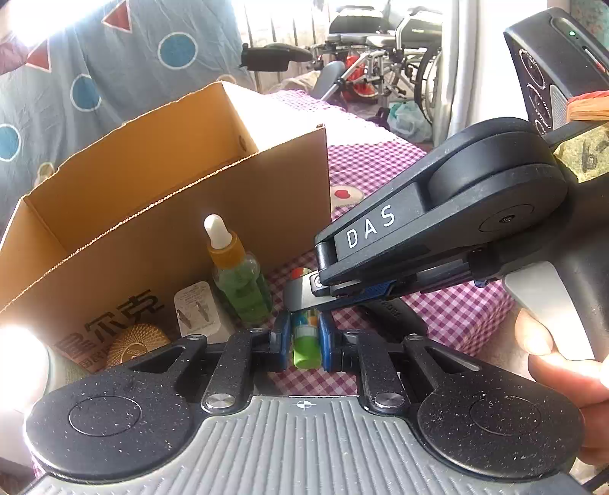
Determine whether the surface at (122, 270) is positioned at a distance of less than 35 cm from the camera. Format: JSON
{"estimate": true}

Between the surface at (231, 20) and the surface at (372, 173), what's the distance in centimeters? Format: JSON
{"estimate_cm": 144.7}

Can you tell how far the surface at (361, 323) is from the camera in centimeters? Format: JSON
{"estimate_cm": 19.7}

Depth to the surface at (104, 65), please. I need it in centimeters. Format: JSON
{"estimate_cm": 89.3}

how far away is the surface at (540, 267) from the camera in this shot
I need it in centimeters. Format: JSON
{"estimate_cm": 7.6}

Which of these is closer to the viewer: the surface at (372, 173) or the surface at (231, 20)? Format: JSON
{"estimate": "surface at (372, 173)"}

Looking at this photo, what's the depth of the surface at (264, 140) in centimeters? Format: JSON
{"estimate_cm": 26.3}

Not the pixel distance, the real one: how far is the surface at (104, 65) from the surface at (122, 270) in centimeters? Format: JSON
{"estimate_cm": 145.2}

